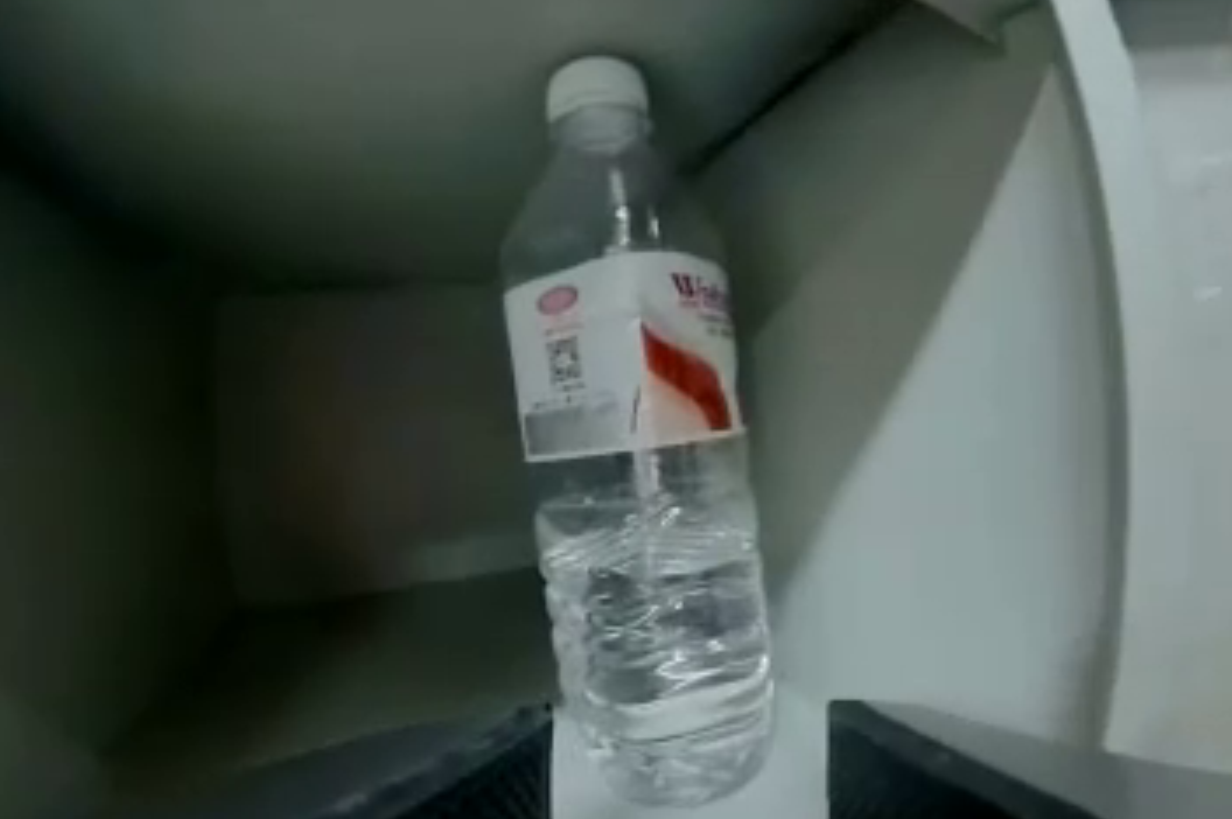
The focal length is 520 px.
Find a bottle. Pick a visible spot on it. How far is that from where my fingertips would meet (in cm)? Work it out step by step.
Where the fingertips would meet: at (727, 706), depth ≈ 11.0 cm
Bottle: at (614, 285), depth ≈ 13.0 cm
Ahead = object depth - fingertip depth = 13.0 - 11.0 = 2.0 cm
Right of the fingertips ≈ -2.8 cm
Down from the fingertips ≈ -9.9 cm
Straight-line distance = sqrt(ahead^2 + right^2 + down^2) = sqrt(2.0^2 + (-2.8)^2 + (-9.9)^2) = 10.5 cm
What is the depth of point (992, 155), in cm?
10.9
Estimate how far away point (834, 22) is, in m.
0.127
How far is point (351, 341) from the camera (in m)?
0.374
